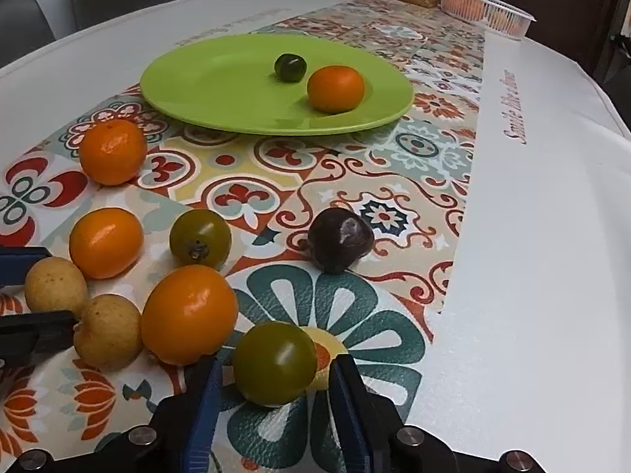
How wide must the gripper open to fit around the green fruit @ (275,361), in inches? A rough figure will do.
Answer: around 1 in
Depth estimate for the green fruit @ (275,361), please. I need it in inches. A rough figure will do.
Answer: around 4 in
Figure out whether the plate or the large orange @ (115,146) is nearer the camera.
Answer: the large orange
